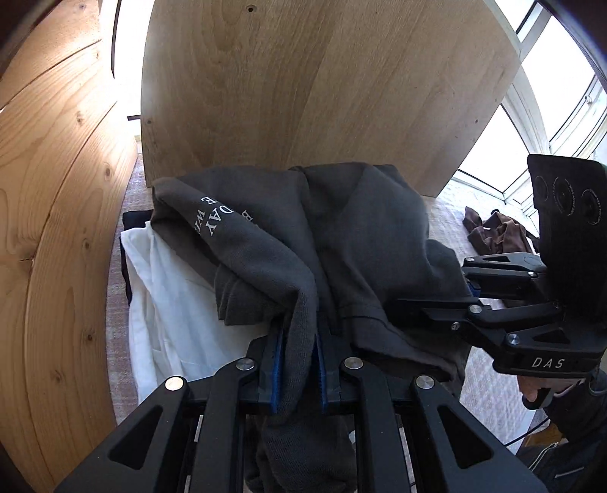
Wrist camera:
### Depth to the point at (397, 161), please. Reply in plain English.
Around 27.9 cm.

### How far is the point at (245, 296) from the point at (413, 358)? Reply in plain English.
I get 9.0 cm.

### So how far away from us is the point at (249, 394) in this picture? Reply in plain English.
Approximately 6.4 cm.

